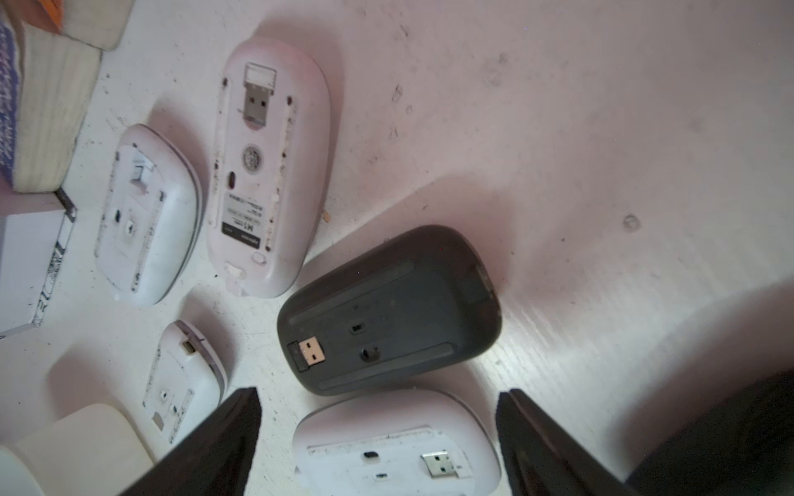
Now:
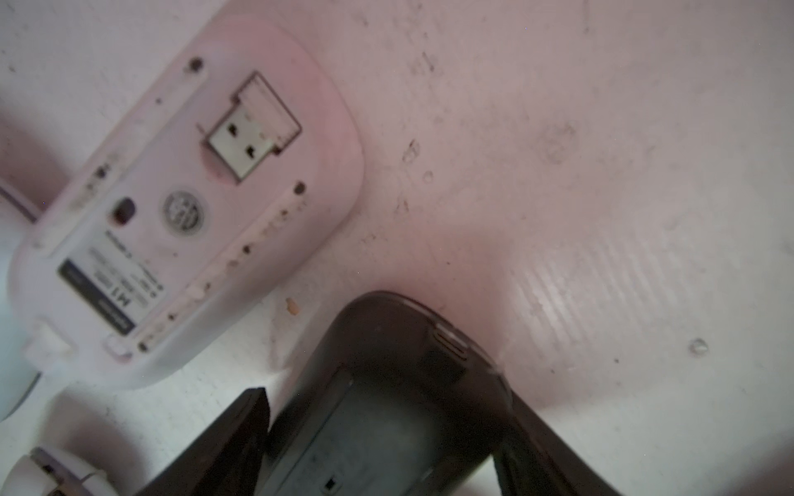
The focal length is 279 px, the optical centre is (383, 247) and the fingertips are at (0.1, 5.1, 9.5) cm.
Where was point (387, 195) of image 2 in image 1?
[383, 127]
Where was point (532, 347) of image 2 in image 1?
[494, 233]
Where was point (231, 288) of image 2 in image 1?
[289, 186]
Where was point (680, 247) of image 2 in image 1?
[600, 137]
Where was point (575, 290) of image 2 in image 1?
[521, 182]
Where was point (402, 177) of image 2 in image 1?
[392, 113]
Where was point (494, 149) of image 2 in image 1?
[452, 82]
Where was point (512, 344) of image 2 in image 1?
[480, 232]
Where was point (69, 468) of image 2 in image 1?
[194, 332]
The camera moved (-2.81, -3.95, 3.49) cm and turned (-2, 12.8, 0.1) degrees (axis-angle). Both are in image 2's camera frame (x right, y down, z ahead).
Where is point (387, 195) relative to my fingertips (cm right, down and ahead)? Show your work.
Match in image 1: (383, 127)
Lens distortion: small, but non-square pixels can throw off triangulation
Estimated depth ≈ 8.4 cm
Right of the camera = (x - centre x) * depth / focal length = (387 - 383) * 8.4 / 279 = 0.1 cm
Down from the camera = (y - centre y) * depth / focal length = (195 - 247) * 8.4 / 279 = -1.6 cm
Offset = (right, down, depth) - fingertips = (0.1, -1.6, 8.4) - (0.1, 5.1, 9.5) = (0.0, -6.7, -1.1) cm
Between the fingers? no
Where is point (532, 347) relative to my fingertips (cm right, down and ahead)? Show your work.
Match in image 1: (494, 233)
Lens distortion: small
Corrected for the turn = (494, 233) rotated by (2, -12.8, -0.1) degrees = (427, 224)
Parallax in y = 224 - 347 = -123 px
Pixels from centre = 224 - 247 = -23 px
Depth = (focal length * move down - pixels from centre * move ahead) / parallax = (279 * (-3.95) - (-23) * 3.49) / (-123) = (-1102.05 - (-80.27)) / (-123) = -1021.78 / (-123) = 8.3 cm
Right of the camera ≈ 4.4 cm
Down from the camera ≈ 2.8 cm
Offset = (right, down, depth) - fingertips = (4.4, 2.8, 8.3) - (0.1, 5.1, 9.5) = (4.3, -2.3, -1.2) cm
Between the fingers? no
